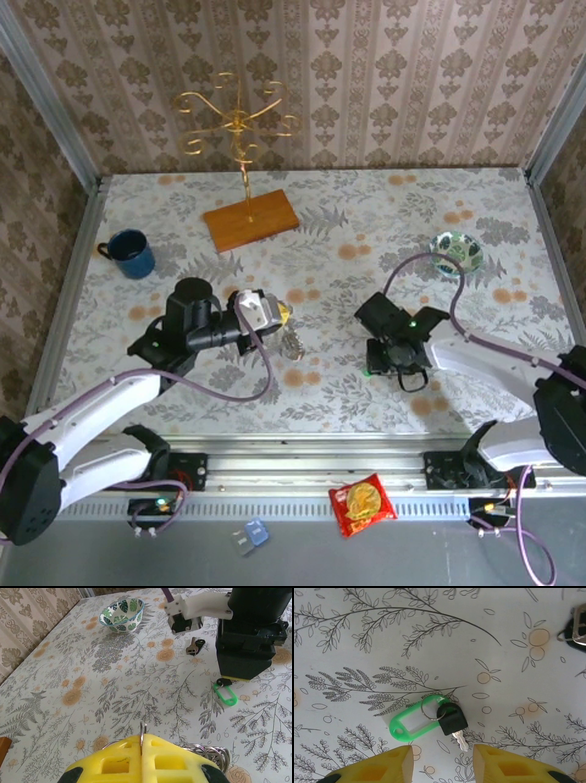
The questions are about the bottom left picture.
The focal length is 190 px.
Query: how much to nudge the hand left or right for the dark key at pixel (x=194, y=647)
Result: 112 mm to the right
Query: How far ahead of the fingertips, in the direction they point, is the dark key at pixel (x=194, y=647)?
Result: 308 mm
